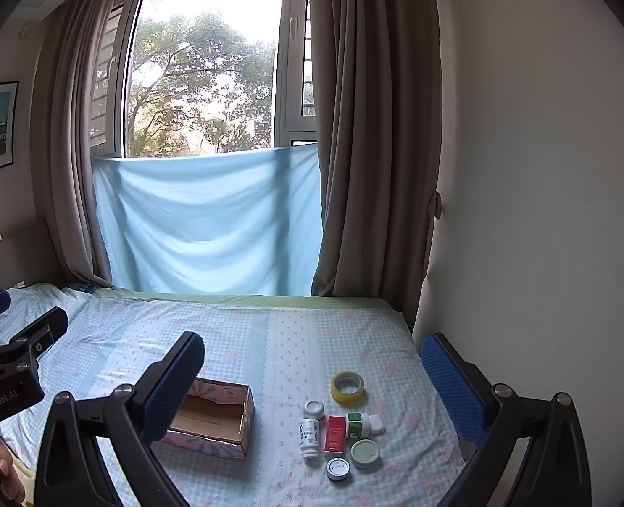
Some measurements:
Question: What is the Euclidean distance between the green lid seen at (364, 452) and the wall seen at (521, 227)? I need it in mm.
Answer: 676 millimeters.

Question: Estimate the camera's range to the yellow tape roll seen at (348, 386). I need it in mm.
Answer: 675 millimeters.

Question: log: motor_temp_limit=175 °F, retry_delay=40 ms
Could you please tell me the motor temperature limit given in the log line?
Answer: 175 °F

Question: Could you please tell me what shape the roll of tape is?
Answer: Round, like a ring

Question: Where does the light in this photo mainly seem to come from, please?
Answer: Daylight from the window

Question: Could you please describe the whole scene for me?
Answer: A bed with a pale patterned sheet stands in front of a window with grey-brown curtains and a light blue cloth hung across its lower part. An open cardboard box sits on the bed beside a small group of items, including bottles, round containers, a red box and a roll of tape. Black gripper jaws with blue pads reach in from the lower edge of the photo.

